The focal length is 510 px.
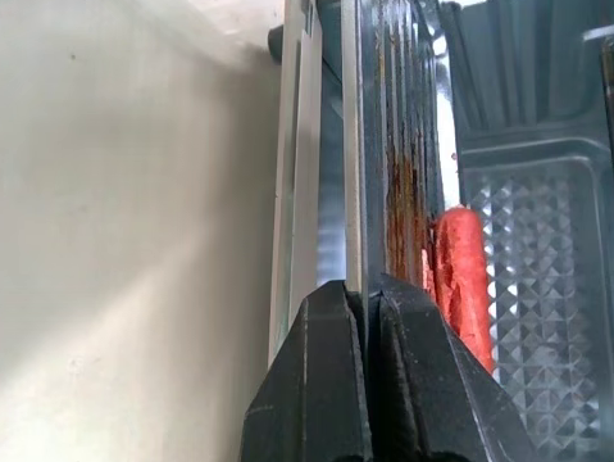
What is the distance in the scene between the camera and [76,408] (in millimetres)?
158

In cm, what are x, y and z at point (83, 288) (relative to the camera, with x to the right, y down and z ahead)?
(-7.3, 1.9, 16.8)

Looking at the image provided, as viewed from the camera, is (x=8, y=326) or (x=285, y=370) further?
(x=8, y=326)

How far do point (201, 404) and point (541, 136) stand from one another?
0.827 feet

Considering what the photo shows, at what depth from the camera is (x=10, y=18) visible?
0.16 m

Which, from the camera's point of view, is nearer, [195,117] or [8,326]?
[8,326]

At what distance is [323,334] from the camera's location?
7.1 centimetres

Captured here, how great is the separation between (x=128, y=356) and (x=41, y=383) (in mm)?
34

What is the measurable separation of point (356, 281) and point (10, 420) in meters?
0.12

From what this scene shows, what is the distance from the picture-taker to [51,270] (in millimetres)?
159

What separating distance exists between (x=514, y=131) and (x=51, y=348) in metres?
0.28

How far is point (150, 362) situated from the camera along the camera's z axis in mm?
189

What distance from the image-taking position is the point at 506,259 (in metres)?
0.32

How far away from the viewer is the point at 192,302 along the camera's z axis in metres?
0.22

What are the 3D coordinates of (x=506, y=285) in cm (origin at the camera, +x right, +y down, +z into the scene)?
(12.8, 3.5, 31.9)

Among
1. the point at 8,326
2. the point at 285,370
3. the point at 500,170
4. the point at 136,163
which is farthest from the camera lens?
the point at 500,170

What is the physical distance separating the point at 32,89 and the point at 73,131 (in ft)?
0.06

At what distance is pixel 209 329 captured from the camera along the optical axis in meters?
0.22

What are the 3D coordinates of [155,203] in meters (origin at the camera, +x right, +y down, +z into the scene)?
(-0.061, -0.011, 0.206)

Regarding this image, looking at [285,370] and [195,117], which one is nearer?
[285,370]

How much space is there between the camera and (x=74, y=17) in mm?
181

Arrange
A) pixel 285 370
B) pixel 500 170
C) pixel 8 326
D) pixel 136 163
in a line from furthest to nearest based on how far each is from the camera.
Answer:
pixel 500 170 > pixel 136 163 > pixel 8 326 > pixel 285 370

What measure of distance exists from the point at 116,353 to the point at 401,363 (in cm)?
13.7
